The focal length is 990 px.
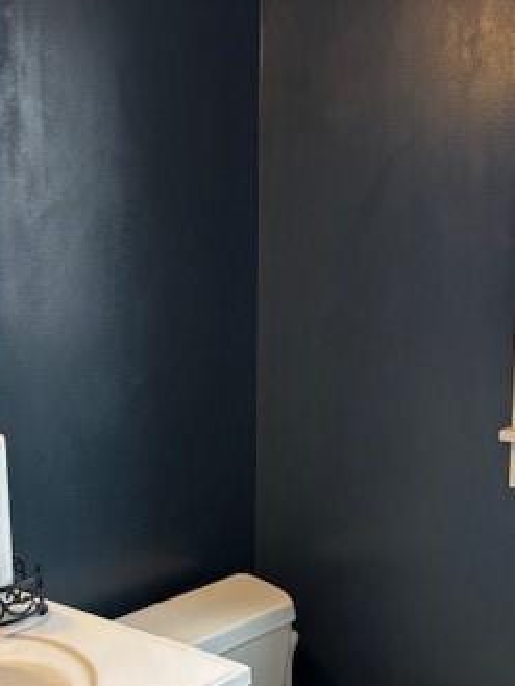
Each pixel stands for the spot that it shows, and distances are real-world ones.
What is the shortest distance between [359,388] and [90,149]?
733mm

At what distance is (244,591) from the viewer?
6.82 feet

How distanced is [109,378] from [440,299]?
665 mm

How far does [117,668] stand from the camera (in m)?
1.38

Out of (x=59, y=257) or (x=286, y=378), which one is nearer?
(x=59, y=257)

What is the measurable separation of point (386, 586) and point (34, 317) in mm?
925

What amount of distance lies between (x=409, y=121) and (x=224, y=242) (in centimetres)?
46

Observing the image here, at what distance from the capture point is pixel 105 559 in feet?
6.29

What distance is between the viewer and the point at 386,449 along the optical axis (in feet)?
6.73

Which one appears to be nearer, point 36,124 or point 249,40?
point 36,124

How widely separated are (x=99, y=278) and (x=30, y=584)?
58cm

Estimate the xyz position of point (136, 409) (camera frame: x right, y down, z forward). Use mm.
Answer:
(-241, 134, 1964)

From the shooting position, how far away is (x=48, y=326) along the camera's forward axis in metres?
1.78

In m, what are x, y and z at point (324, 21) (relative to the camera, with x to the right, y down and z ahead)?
(0.14, -0.66, 2.08)

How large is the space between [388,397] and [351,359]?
12 cm

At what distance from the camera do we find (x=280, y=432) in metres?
2.23

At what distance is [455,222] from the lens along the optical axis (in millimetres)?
1925

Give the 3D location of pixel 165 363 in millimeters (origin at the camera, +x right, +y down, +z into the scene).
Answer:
(-187, 44, 2021)

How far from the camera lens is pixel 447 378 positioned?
1955mm

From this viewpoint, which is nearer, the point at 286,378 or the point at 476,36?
the point at 476,36

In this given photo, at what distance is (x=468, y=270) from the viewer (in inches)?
75.4
